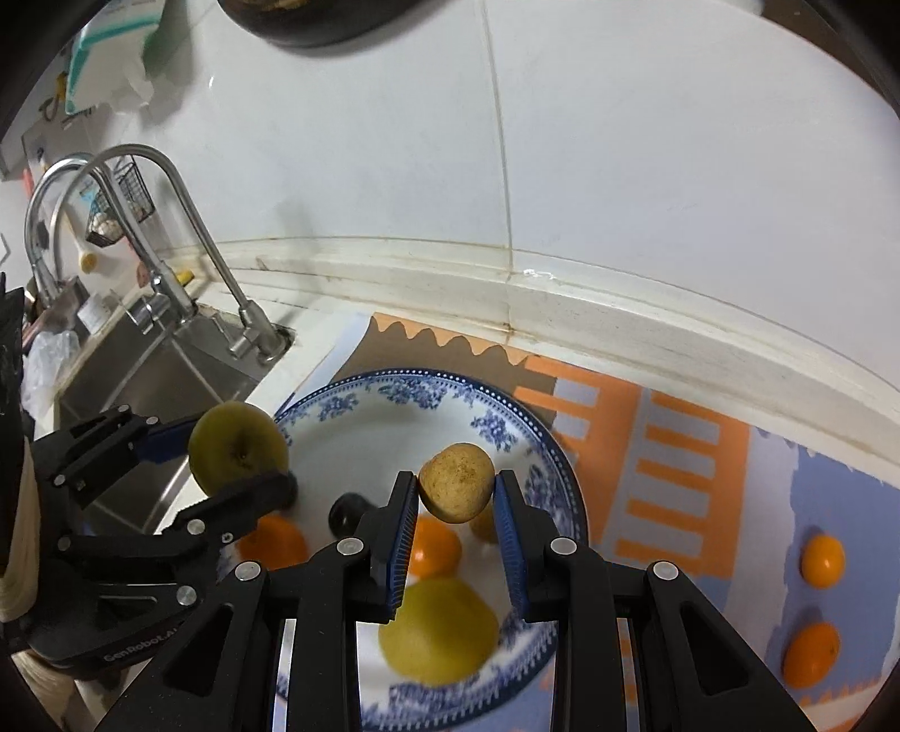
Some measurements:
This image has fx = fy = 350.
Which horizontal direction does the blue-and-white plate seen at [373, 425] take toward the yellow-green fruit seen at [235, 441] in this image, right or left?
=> left
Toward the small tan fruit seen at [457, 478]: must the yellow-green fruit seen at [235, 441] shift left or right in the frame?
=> right
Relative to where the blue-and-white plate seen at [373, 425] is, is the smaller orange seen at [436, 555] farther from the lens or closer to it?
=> closer
